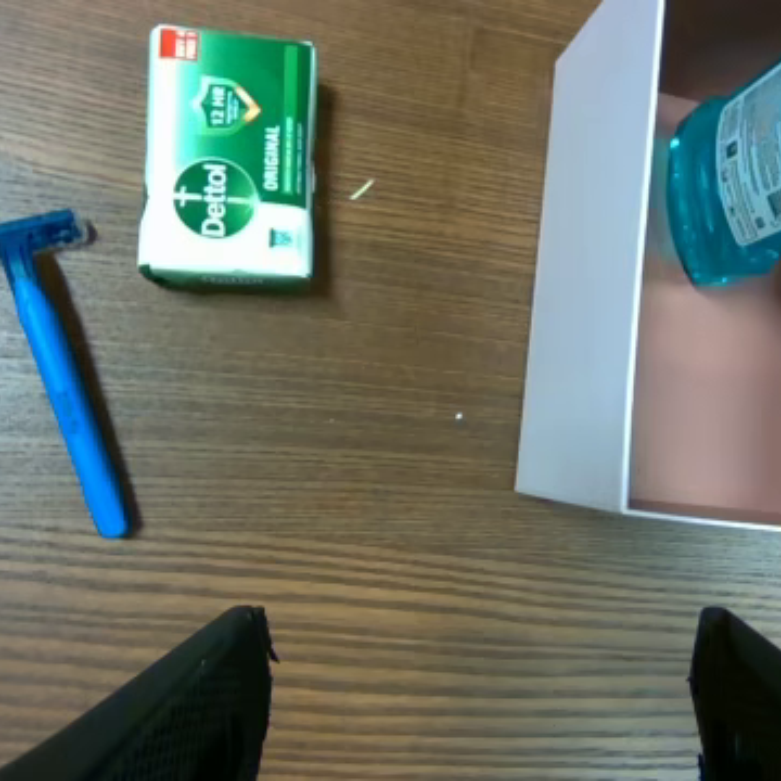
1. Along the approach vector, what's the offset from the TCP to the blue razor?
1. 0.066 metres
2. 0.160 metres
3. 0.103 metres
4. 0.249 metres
2. 0.160 metres
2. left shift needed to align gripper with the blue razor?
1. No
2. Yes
2. Yes
